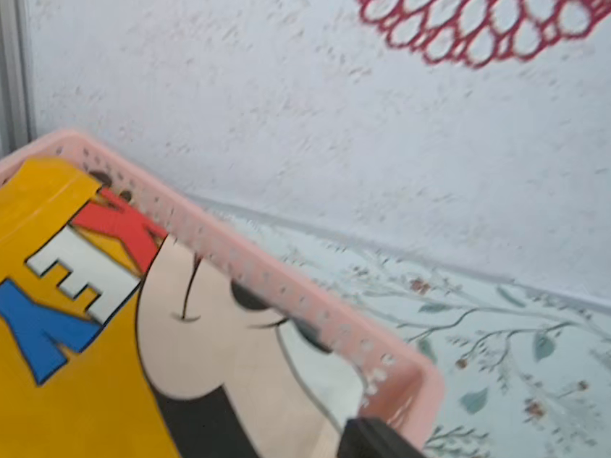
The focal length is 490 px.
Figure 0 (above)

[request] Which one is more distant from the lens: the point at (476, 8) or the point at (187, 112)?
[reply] The point at (187, 112), I'd say.
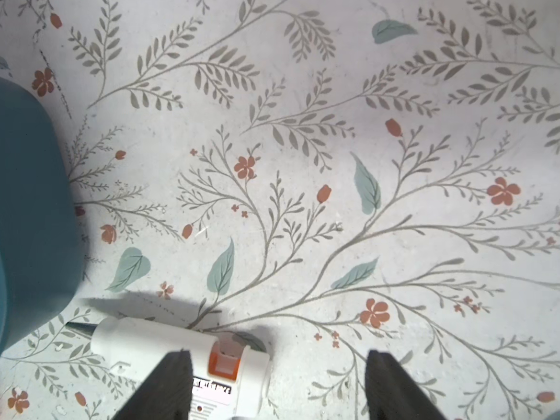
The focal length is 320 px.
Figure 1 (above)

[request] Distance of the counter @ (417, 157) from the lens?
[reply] The counter @ (417, 157) sits about 17.4 cm away.
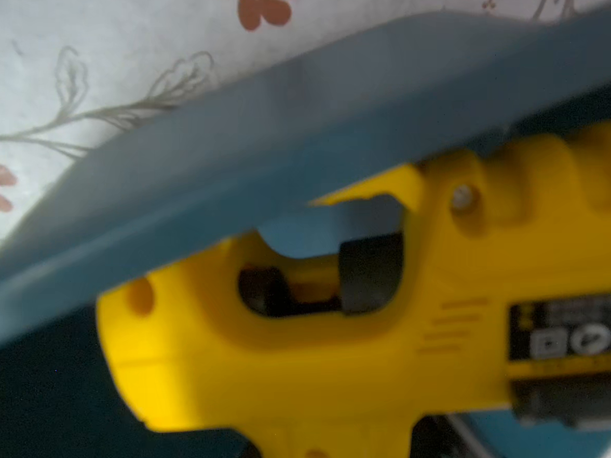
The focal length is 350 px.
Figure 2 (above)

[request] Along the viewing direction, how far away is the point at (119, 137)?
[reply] Looks like 8.9 cm.
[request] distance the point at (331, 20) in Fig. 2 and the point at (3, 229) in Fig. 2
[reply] ~9.7 cm
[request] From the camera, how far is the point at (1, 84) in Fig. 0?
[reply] It's 42.8 cm away.
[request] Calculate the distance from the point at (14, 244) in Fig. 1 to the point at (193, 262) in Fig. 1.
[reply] Close to 8.7 cm.
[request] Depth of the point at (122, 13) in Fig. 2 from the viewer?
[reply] Its depth is about 7.8 cm.
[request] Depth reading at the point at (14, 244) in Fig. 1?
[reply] About 14.7 cm.
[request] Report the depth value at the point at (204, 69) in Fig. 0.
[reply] 43.0 cm from the camera.
